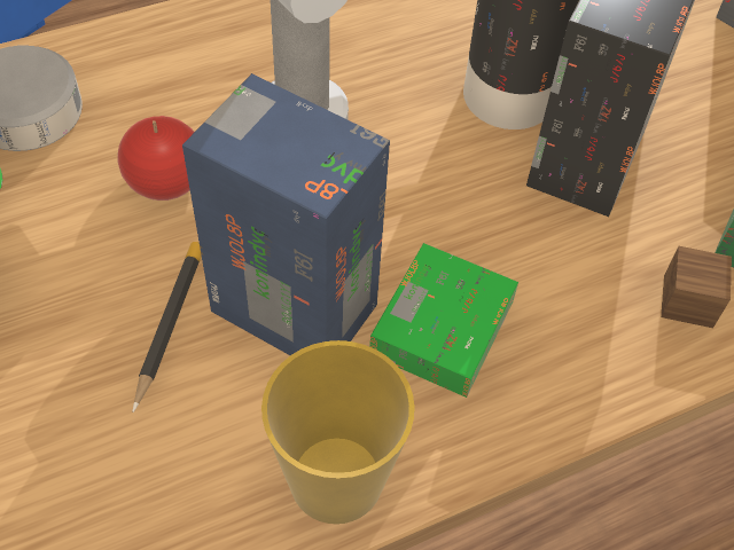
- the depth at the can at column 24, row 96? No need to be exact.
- I'd say 765 mm.
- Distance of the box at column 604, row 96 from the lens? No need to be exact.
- About 676 mm.
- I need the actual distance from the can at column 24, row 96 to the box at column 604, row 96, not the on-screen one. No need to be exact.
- Estimated: 424 mm.
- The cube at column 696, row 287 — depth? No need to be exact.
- I'd estimate 687 mm.
